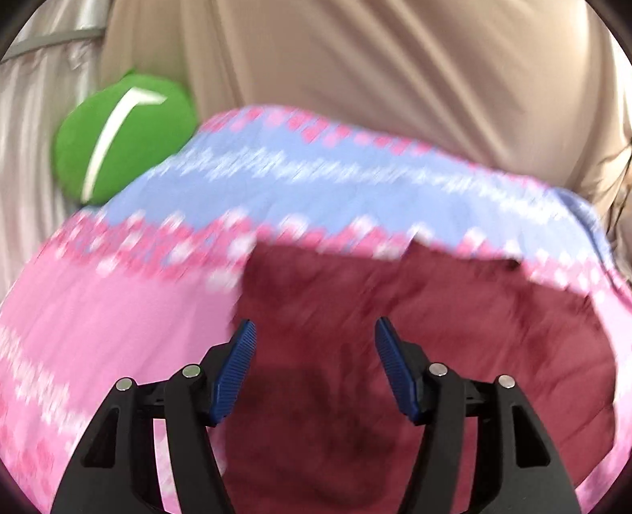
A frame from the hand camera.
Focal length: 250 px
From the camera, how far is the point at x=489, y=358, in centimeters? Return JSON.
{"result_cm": 16.0}

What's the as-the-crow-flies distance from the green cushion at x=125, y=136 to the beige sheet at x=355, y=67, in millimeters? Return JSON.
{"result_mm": 459}

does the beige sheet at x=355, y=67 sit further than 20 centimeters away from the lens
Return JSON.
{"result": true}

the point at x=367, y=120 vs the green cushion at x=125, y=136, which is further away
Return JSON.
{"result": "point at x=367, y=120"}

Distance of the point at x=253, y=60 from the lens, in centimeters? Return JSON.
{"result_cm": 36.3}

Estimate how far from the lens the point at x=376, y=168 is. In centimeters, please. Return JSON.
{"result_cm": 43.1}

